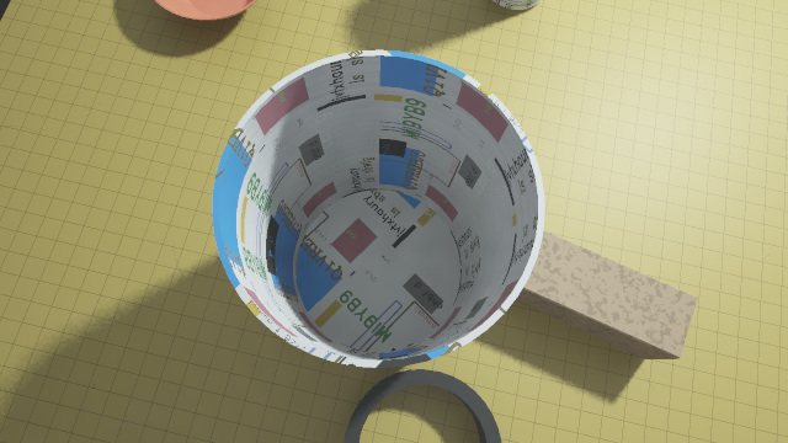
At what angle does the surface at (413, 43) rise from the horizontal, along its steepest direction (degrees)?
Around 0°.

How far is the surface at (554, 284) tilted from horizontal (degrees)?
Around 0°.

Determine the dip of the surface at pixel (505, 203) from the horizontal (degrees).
Around 89°.

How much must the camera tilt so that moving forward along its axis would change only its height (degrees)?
Around 15°.

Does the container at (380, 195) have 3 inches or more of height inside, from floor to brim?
Yes.

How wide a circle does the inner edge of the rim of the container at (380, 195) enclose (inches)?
Around 5 inches.

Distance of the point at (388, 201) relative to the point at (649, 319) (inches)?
Around 7 inches.

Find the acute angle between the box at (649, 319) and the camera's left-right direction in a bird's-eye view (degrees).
Around 24°.

